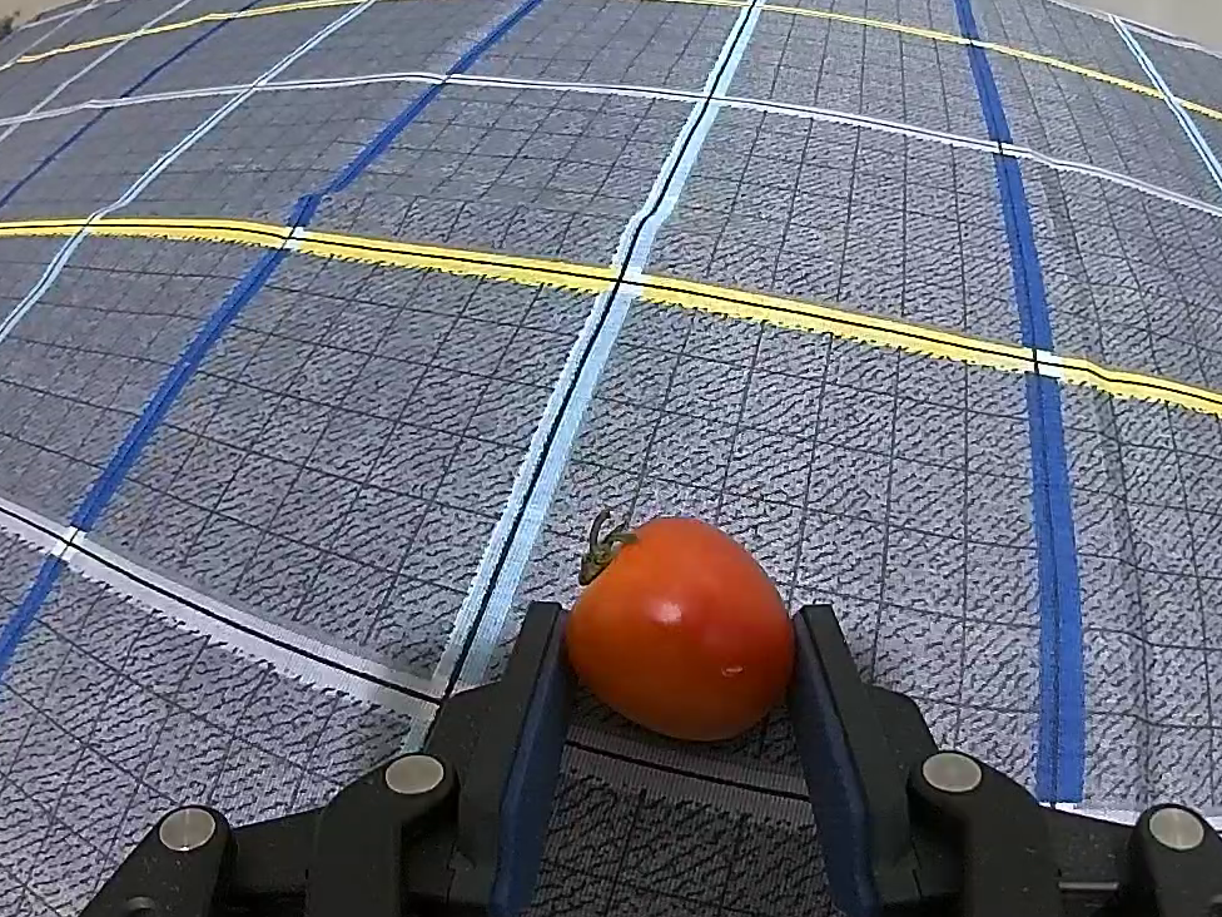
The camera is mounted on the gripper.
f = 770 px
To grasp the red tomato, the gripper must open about 1.3 inches.
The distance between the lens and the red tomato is 4.0 inches.
